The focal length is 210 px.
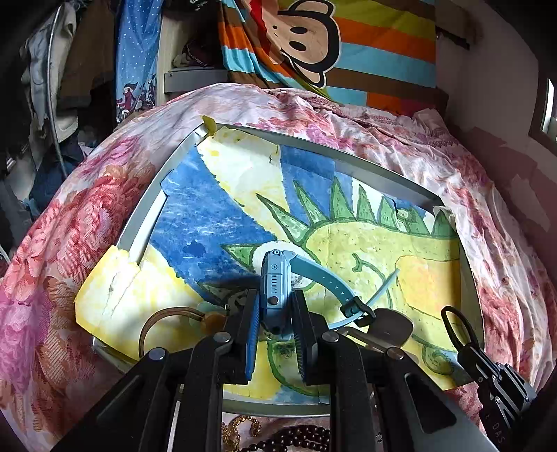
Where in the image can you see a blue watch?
(277, 285)

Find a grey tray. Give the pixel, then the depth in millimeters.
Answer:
(146, 216), 148 millimeters

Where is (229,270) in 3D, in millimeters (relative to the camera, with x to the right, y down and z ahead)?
(-35, 22, 162)

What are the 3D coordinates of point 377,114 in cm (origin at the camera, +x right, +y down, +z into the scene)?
(58.5, -73.6, 96.6)

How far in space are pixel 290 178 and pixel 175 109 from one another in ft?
0.998

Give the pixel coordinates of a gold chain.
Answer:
[236,421]

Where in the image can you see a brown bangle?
(164, 320)

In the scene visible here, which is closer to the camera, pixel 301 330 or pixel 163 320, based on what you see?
pixel 301 330

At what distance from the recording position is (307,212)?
0.213m

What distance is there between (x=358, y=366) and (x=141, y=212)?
0.549 feet

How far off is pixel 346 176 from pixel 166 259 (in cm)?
21.7

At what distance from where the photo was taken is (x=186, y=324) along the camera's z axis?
12.6 centimetres

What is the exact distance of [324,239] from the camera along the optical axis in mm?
198

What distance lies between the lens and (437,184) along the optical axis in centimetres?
48.6

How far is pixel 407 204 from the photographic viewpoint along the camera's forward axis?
251 mm

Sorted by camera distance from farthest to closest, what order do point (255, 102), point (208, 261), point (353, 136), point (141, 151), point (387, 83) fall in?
point (387, 83), point (353, 136), point (255, 102), point (141, 151), point (208, 261)

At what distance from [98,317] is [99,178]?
20.2 centimetres

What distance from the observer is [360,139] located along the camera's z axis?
1.870 ft

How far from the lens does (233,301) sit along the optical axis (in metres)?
0.149

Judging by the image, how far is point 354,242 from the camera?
20.5 centimetres

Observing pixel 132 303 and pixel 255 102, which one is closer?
pixel 132 303
